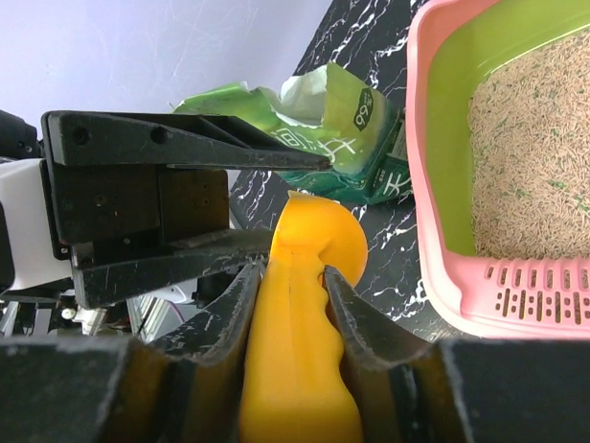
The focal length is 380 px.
**Give the depth of pixel [453, 300] relative to the camera. Round it.**
35 cm.

**Which is farther from the spot the photo was taken from, pixel [314, 94] or pixel [194, 194]?**
Pixel [314, 94].

**From the camera, how far is pixel [531, 307]? Round it.**
31 cm.

